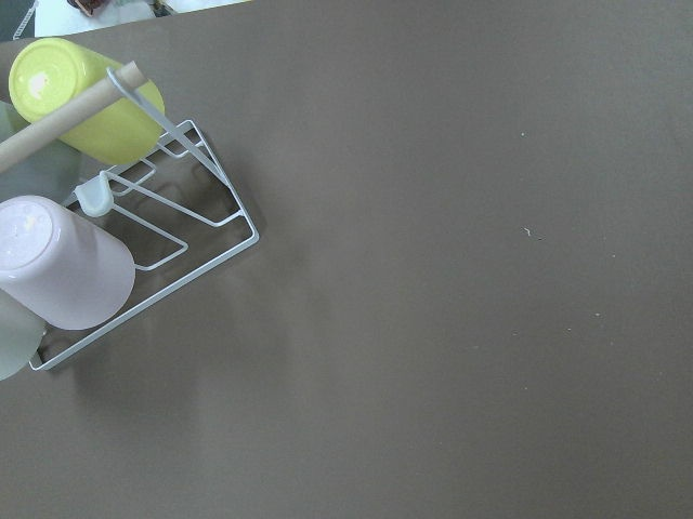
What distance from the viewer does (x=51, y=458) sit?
432 mm

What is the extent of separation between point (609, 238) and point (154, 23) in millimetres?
468

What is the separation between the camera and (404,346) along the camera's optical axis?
1.362ft

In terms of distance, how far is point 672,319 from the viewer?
15.52 inches

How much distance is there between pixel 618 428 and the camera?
1.262 feet

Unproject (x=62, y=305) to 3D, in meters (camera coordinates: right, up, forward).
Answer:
(-0.186, -0.028, 0.328)

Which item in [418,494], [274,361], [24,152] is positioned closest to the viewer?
[24,152]

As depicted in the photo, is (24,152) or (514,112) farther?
(514,112)

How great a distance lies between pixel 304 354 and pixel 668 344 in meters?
0.29

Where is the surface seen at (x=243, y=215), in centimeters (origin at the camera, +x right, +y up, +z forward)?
(-9.2, 4.2, 44.8)

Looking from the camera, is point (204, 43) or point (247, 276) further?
point (204, 43)

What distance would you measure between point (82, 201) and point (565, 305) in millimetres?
356

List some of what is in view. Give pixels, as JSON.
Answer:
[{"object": "cup rack", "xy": [130, 237]}]

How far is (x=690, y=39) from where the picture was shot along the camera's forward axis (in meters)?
0.43

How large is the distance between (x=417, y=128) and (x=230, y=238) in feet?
0.63

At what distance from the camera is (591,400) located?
15.38 inches

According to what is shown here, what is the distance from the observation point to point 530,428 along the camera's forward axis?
0.39 metres

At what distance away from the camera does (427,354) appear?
1.351ft
